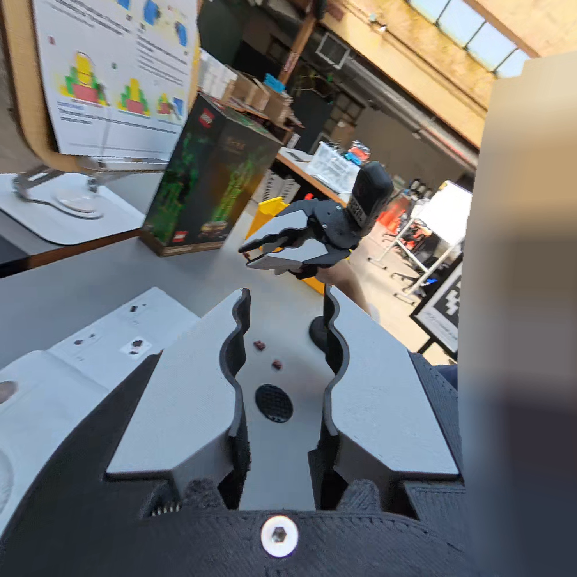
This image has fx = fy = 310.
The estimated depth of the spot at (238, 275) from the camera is 69.7 cm.
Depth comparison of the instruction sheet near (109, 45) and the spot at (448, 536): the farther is the instruction sheet near (109, 45).
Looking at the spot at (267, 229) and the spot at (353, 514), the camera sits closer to the spot at (353, 514).
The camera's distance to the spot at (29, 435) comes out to 25.9 cm.
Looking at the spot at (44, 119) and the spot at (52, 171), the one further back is the spot at (52, 171).
